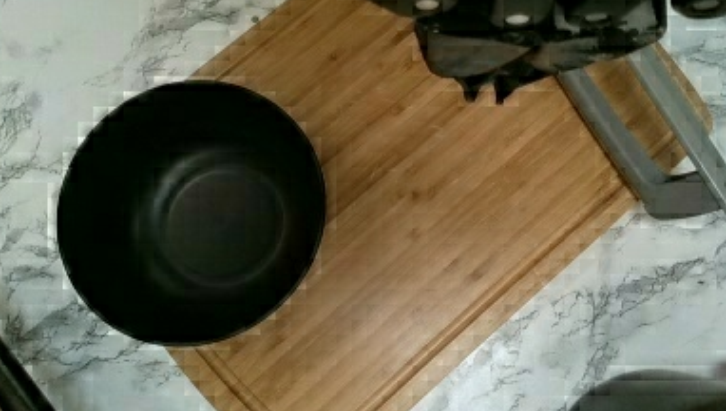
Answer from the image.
Query: Is pixel (240, 96) out past 51 cm from the camera? True or false?
Result: false
Query: Estimate the distance between the camera and pixel (63, 278).
Result: 45.6 cm
Query: Estimate the distance between the camera and pixel (88, 35).
Result: 49.4 cm
Query: What depth would a depth sensor at the camera report for pixel (531, 189)?
Result: 42.2 cm
Query: From the camera, how far is pixel (208, 305)?
Result: 40.9 cm
Query: What's the distance to pixel (711, 274) from the camera position?
Result: 42.1 cm
Query: Estimate the distance between the camera and pixel (299, 231).
Result: 42.3 cm
Query: Using depth, how far is pixel (299, 231) from pixel (711, 274)?
Result: 30.1 cm
